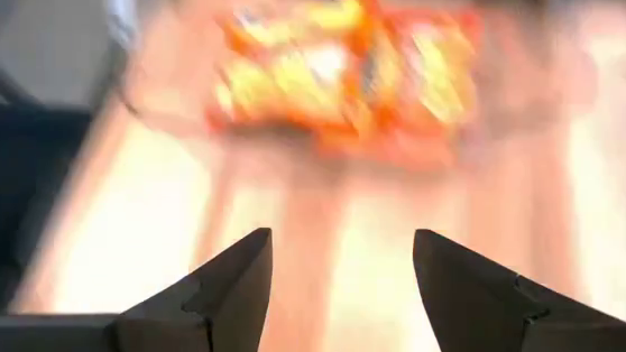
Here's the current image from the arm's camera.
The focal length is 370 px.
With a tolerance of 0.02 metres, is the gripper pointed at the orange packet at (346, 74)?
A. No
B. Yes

A

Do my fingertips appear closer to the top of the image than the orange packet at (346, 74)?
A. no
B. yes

A

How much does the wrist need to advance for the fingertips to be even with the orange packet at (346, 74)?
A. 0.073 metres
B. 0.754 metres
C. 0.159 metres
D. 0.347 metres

C

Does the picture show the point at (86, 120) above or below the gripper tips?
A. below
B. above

B

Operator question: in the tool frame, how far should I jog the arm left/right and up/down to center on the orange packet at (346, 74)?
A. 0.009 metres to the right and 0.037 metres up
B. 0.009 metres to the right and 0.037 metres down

A

